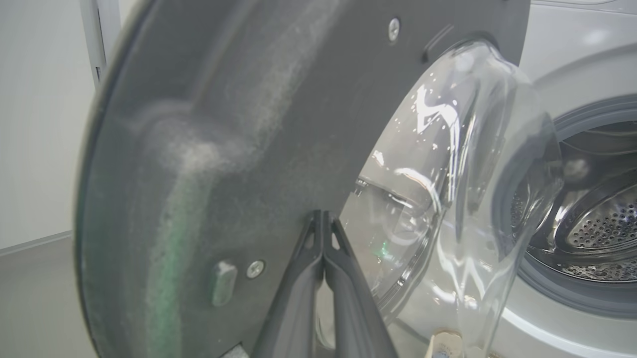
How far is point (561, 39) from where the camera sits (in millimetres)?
298

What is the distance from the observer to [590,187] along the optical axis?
0.36m

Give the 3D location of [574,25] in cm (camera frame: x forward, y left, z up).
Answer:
(28.5, -32.5, 21.7)

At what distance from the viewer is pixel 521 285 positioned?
1.407 ft

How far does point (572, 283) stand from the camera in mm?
389

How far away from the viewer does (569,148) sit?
0.35 meters

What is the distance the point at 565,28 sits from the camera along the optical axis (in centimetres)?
29.1

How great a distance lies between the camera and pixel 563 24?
0.29 m

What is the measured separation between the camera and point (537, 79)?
13.08 inches

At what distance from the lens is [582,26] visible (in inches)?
11.04

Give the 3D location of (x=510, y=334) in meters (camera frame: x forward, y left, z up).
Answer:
(0.443, -0.358, -0.264)

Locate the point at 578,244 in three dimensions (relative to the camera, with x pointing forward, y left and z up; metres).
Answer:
(0.378, -0.422, -0.083)
